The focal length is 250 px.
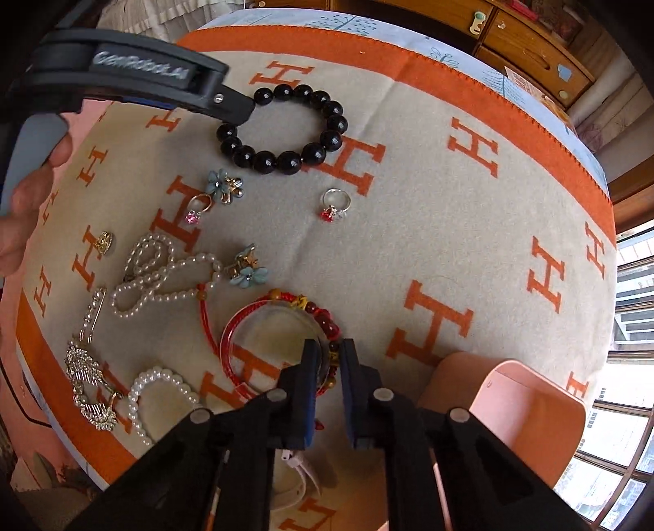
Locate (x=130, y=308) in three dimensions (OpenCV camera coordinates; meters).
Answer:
(-0.137, 0.019, 0.133)

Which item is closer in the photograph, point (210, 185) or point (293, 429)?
point (293, 429)

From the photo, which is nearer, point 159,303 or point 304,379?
point 304,379

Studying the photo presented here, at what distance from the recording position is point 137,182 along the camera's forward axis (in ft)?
0.483

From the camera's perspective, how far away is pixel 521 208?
144 millimetres

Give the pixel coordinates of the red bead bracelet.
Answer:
(286,339)

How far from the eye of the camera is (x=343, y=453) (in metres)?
0.121

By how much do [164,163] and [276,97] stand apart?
0.333 ft

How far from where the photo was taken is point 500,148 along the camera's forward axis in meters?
0.153

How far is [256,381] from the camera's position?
0.127m

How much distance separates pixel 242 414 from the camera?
67 millimetres

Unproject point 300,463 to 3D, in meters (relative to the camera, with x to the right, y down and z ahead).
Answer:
(-0.014, 0.094, 0.104)

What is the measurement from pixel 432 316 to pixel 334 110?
149 millimetres

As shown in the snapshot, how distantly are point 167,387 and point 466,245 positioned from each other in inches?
8.31

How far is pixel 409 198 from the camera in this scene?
0.144m

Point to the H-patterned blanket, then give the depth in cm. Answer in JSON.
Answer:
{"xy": [428, 228], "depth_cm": 14.1}

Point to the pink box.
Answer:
(531, 408)

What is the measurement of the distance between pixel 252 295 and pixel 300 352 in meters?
0.041

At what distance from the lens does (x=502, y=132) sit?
0.156 metres
